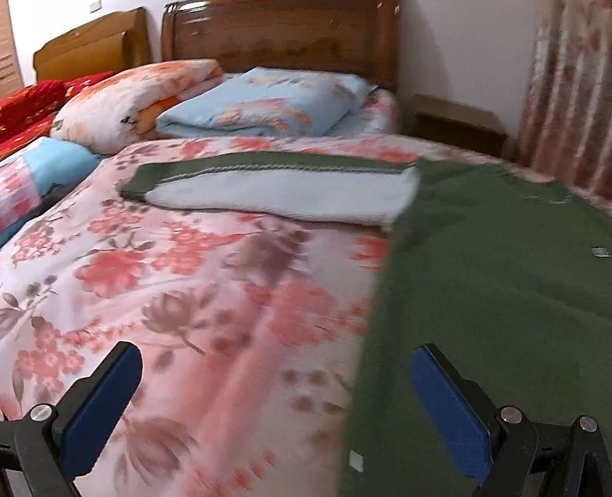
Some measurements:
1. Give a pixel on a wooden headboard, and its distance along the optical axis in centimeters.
(279, 27), 147.3 centimetres
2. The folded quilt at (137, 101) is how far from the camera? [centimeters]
It's roughly 90.0 centimetres from the lens.
